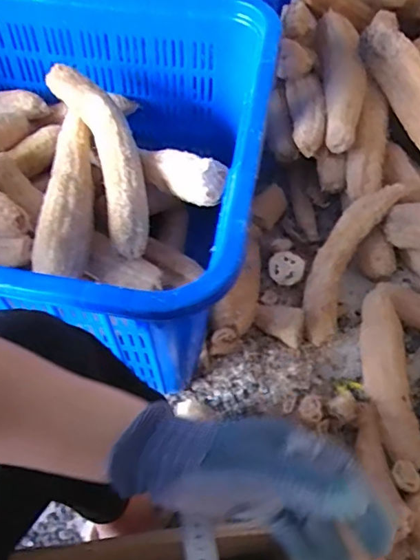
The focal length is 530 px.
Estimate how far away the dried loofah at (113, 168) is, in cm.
83.0
